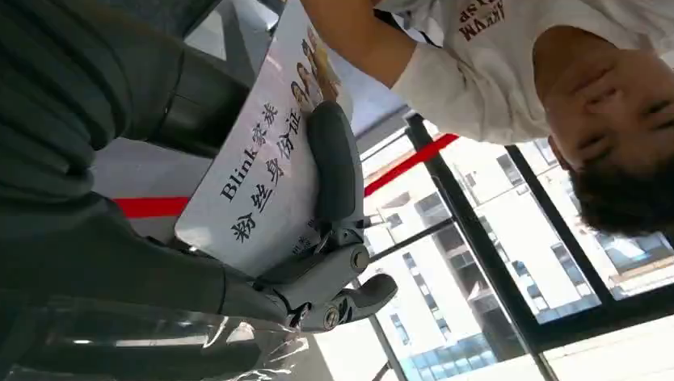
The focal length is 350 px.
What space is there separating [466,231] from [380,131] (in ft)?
3.91

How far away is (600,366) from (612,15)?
293.6 centimetres

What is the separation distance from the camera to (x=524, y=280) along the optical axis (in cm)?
275.9

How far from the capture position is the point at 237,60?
1384mm

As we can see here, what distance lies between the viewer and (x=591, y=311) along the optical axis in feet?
8.25

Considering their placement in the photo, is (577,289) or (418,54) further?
(577,289)

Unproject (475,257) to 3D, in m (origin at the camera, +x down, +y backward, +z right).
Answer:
(0.562, -2.935, 1.167)

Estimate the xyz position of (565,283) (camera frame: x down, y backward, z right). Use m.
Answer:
(0.707, -2.619, 1.728)

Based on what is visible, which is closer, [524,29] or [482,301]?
[524,29]

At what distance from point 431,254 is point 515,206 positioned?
2.670 feet

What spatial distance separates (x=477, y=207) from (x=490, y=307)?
839 mm

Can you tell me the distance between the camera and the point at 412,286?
10.552 ft

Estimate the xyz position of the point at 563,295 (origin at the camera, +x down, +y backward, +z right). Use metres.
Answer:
(0.800, -2.623, 1.719)

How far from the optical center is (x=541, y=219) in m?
2.70

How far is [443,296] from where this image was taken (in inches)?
121.16

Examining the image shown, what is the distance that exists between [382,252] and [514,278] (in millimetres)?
1147

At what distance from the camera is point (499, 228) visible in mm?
2850

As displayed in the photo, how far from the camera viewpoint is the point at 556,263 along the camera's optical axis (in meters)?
2.65

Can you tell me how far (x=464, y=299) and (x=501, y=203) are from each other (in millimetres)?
881

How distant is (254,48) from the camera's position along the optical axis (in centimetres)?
141.8
